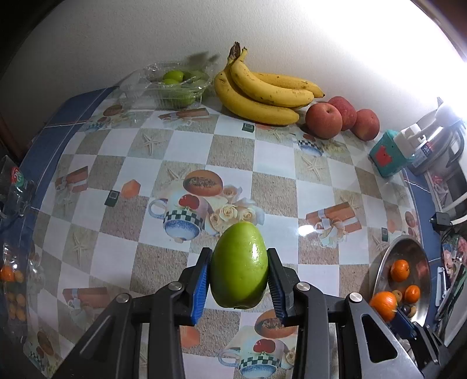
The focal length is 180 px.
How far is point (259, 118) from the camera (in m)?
0.29
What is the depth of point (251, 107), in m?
0.28
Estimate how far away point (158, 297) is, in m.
0.07
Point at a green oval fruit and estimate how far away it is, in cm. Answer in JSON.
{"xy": [239, 265], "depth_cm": 8.9}
